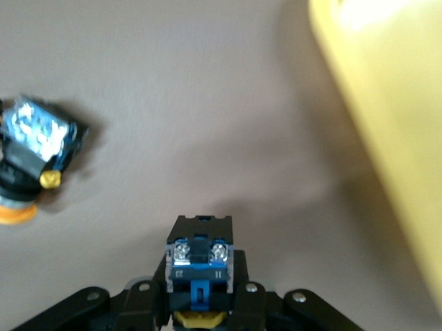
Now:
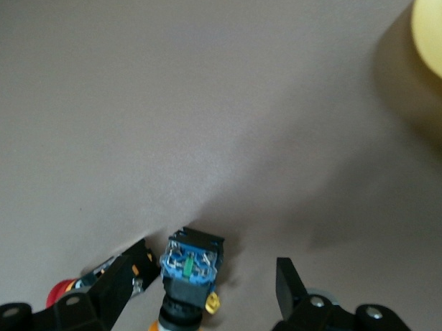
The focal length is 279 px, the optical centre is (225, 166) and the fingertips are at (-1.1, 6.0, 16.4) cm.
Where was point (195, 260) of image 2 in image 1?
[43, 128]
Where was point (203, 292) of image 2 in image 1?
[41, 163]
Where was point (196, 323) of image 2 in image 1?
[29, 194]
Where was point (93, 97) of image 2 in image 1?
out of view
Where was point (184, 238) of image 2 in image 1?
[41, 104]
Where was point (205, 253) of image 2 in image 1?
[56, 124]
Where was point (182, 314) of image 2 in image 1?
[11, 178]
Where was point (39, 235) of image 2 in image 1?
out of view
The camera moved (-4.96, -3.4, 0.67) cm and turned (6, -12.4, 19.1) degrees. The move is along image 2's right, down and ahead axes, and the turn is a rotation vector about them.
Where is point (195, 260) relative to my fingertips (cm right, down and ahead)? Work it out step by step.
Match in image 1: (43, 128)
Lens distortion: small
Corrected for the turn = (43, 128) rotated by (-6, 12.4, -19.1) degrees = (121, 205)
Disparity in x = 121 - 195 = -74 px
Pixels from centre = 121 - 225 = -104 px
Depth = (focal length · move right - pixels from centre · move ahead) / disparity = (279 · (-4.96) - (-104) · 0.67) / (-74) = (-1383.84 - (-69.68)) / (-74) = -1314.16 / (-74) = 17.8 cm
Right of the camera = (x - centre x) · depth / focal length = (195 - 225) · 17.8 / 279 = -1.9 cm
Down from the camera = (y - centre y) · depth / focal length = (260 - 166) · 17.8 / 279 = 6.0 cm
From the fingertips = (right, down, depth) - fingertips = (-1.9, 6.0, 17.8) - (-1.1, 6.0, 16.4) = (-0.8, 0.0, 1.4) cm
Would closing now pinch that exact spot? maybe
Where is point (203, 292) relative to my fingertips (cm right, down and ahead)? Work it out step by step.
Match in image 1: (41, 163)
Lens distortion: small
Corrected for the turn = (41, 163) rotated by (-6, 12.4, -19.1) degrees = (128, 236)
Disparity in x = 128 - 203 = -75 px
Pixels from centre = 128 - 225 = -97 px
Depth = (focal length · move right - pixels from centre · move ahead) / disparity = (279 · (-4.96) - (-97) · 0.67) / (-75) = (-1383.84 - (-64.99)) / (-75) = -1318.85 / (-75) = 17.6 cm
Right of the camera = (x - centre x) · depth / focal length = (203 - 225) · 17.6 / 279 = -1.4 cm
Down from the camera = (y - centre y) · depth / focal length = (292 - 166) · 17.6 / 279 = 7.9 cm
From the fingertips = (right, down, depth) - fingertips = (-1.4, 7.9, 17.6) - (-1.1, 6.0, 16.4) = (-0.3, 1.9, 1.2) cm
Would closing now pinch that exact spot? no
